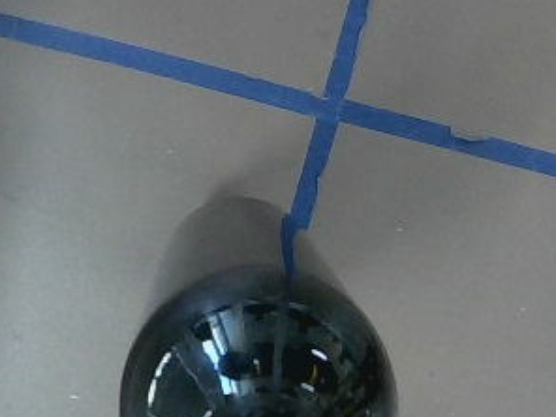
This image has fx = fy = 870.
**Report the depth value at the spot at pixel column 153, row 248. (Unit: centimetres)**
Approximately 39.2 cm

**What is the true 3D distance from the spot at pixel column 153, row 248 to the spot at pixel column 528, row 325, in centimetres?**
Approximately 17.7 cm

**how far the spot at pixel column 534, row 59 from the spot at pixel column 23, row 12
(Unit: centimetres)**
Approximately 22.6 cm

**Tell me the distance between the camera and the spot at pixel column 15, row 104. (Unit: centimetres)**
Approximately 37.8 cm

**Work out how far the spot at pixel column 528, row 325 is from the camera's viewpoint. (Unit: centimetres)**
Approximately 40.9 cm

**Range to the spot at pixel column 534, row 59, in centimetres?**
Approximately 39.1 cm

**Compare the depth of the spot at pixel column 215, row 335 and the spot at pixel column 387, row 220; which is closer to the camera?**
The spot at pixel column 215, row 335

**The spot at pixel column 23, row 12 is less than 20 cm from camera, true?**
No

